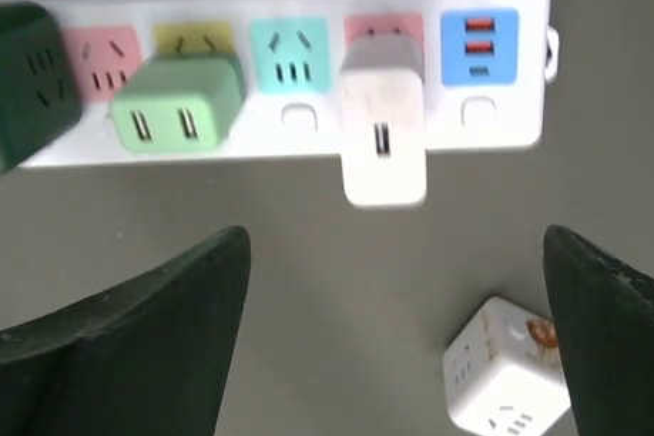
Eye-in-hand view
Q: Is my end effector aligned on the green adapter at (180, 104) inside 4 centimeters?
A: nope
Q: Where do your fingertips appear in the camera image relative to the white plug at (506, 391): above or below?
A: above
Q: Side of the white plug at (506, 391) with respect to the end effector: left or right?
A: right
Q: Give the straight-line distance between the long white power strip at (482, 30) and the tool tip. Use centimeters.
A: ~13.0 centimeters
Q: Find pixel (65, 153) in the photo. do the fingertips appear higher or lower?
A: lower
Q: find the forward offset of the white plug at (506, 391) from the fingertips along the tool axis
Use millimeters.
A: ~18 millimeters
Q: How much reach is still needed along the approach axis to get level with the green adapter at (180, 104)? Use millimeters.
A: ~71 millimeters
